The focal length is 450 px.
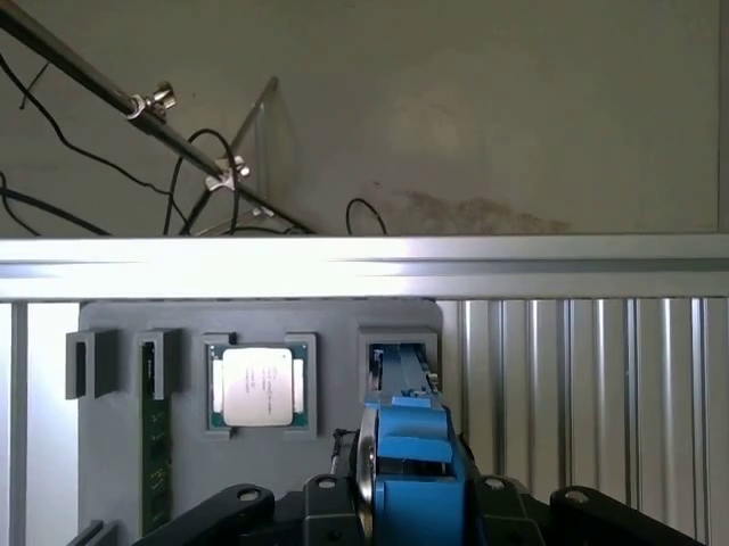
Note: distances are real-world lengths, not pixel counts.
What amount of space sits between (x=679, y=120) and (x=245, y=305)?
1283 mm

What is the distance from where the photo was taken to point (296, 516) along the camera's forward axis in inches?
3.59

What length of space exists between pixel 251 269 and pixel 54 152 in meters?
1.135

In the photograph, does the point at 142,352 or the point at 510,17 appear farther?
the point at 510,17

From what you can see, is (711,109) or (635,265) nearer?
(635,265)

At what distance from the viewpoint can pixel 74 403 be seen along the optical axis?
10.24 inches

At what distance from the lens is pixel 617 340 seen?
26.6 centimetres

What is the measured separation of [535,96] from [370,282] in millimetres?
1061

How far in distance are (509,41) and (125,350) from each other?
119.1 centimetres

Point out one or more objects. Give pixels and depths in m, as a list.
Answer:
- square CPU chip (259,388): 0.240 m
- green memory stick (153,438): 0.236 m
- disk (409,454): 0.102 m

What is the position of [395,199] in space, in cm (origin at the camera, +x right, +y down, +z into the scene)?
(7.9, -19.3, 110.1)

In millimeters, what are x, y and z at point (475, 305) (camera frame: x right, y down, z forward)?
(66, 16, 265)

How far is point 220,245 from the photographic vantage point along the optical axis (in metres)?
0.263

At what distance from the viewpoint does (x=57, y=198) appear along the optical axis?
109.6 centimetres

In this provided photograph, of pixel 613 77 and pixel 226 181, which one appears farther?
pixel 613 77

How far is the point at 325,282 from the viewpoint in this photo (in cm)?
26.2

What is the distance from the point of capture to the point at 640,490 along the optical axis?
0.867 ft

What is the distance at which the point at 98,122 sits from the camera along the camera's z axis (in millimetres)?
1100
